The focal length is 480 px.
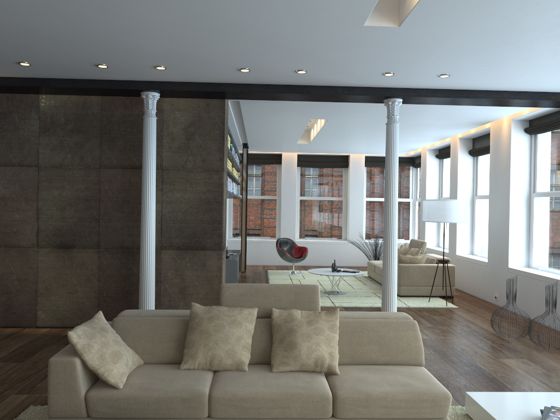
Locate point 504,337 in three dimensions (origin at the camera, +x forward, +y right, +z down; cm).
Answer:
(597, 276, 157)

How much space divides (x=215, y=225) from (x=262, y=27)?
2843 millimetres

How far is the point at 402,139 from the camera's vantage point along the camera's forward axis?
10.0 m

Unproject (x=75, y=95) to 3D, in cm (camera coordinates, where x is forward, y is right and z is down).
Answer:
(599, -252, -142)

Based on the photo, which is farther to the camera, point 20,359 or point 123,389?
point 20,359

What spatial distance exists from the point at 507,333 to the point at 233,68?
4.44m

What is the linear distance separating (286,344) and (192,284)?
9.35ft

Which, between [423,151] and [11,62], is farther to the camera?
[423,151]

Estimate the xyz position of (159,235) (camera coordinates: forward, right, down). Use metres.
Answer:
(6.08, -1.51, 0.33)

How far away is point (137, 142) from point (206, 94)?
1.08 m

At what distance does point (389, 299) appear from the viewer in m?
5.88

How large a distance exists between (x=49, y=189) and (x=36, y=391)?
2799 millimetres

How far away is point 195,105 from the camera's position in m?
6.08

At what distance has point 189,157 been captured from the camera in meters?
6.08

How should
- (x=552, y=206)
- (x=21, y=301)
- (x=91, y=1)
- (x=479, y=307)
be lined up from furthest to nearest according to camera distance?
(x=479, y=307) > (x=552, y=206) > (x=21, y=301) > (x=91, y=1)

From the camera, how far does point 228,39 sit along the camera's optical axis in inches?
165

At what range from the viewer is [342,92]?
225 inches

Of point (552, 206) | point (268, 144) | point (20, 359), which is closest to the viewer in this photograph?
point (20, 359)

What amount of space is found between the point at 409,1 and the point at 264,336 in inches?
106

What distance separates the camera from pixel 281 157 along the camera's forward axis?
13.1 meters

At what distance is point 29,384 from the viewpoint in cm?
416

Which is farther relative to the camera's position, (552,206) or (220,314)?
(552,206)

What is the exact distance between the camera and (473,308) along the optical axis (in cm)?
771
